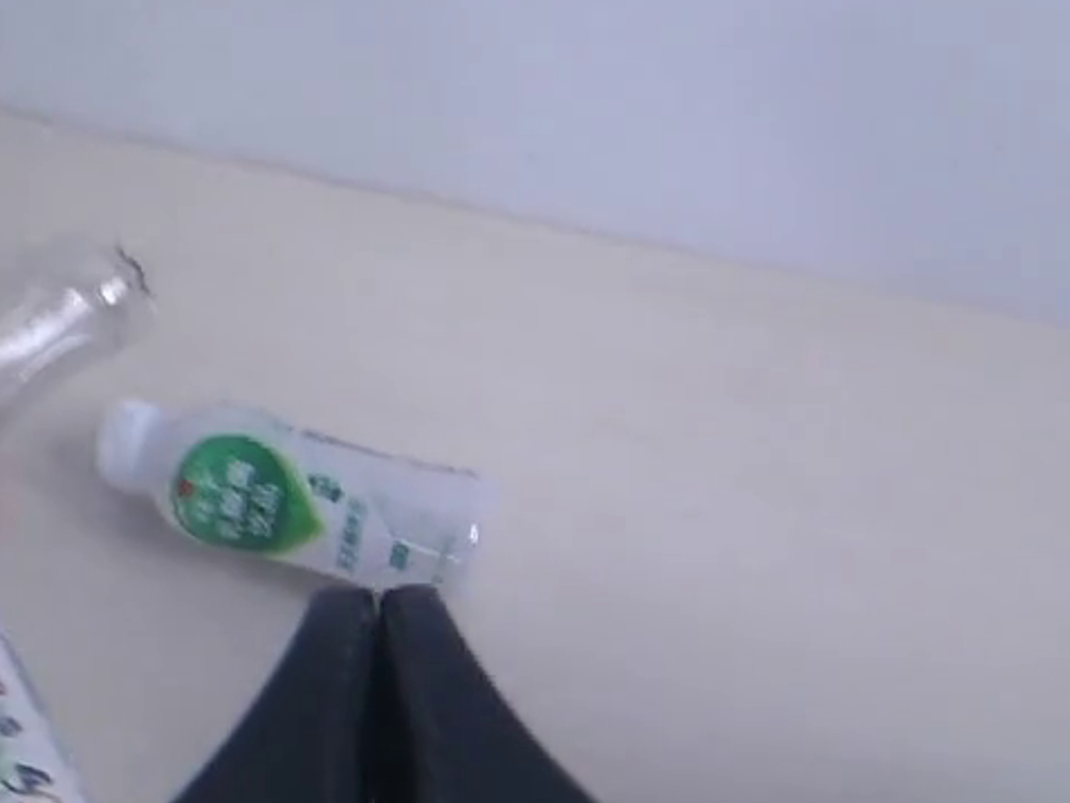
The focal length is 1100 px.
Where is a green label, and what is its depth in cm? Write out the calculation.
Position in the image: (236, 494)
Opposite edges: (175, 479), (311, 506)
Size in the image = √((311 − 175)² + (506 − 479)²) = 139 px
True size ≈ 6.1 cm
Distance = focal length × true size ÷ size in the image = 1100 × 6.1 ÷ 139 = 48.3 cm
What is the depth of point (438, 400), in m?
0.58
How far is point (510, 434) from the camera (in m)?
0.56
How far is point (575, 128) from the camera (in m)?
0.61
